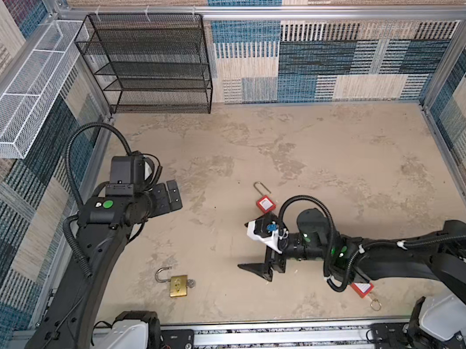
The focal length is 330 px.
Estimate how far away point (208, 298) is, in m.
0.813
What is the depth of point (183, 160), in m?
1.081
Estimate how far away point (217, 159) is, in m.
1.082
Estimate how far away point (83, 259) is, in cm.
46.8
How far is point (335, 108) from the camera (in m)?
1.235
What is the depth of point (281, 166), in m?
1.062
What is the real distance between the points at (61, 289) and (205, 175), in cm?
62.0
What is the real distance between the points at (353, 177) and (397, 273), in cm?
49.0
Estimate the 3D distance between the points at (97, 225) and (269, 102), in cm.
86.6
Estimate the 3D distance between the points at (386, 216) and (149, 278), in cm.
67.0
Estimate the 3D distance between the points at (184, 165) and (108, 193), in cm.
48.7
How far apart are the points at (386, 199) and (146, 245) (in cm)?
69.7
